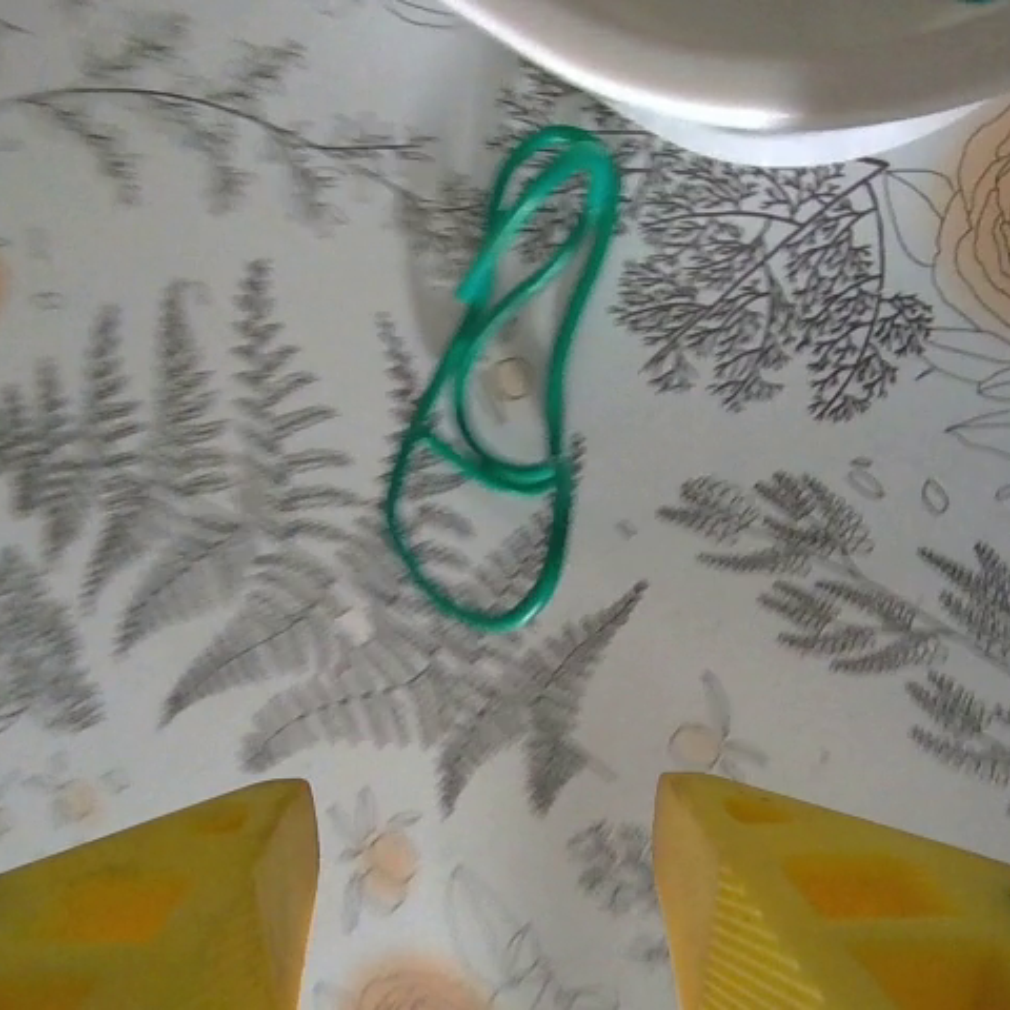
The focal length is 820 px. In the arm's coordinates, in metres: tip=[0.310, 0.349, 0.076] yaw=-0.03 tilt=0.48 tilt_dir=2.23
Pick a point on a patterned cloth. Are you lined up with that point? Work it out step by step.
Patterned cloth: at (129, 257)
Spot straight below the gripper: (583, 675)
Offset right in the image ≈ -0.094 m
Offset up in the image ≈ 0.082 m
Image right, in the arm's axes = (cos(yaw), sin(yaw)) = (cos(-0.03), sin(-0.03)) = (1.000, -0.030)
Image up, in the arm's axes = (-sin(yaw), cos(yaw)) = (0.030, 1.000)
Move = offset right × image right + offset up × image up = -0.094 × (1.000, -0.030) + 0.082 × (0.030, 1.000) = (-0.092, 0.085) m
Target = tip + move = (0.310, 0.349) + (-0.092, 0.085) = (0.218, 0.434) m
Length of the move = √((-0.092)² + 0.085²) = 0.125 m
Lined up (within 0.02 m)? 0.125 ≥ 0.02, so no
